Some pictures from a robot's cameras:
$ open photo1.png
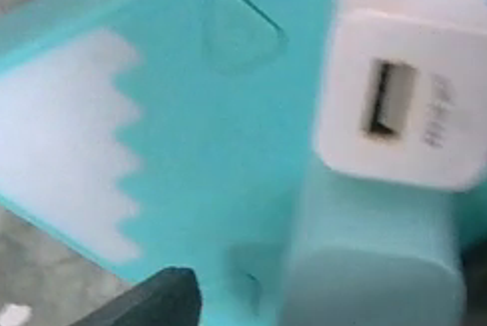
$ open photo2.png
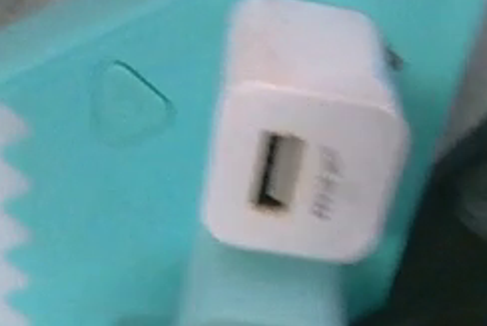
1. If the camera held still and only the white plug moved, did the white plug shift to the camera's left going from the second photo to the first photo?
no
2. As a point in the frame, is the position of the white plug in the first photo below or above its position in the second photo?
above
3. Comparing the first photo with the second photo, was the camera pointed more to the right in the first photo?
no
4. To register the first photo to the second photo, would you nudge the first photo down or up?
down
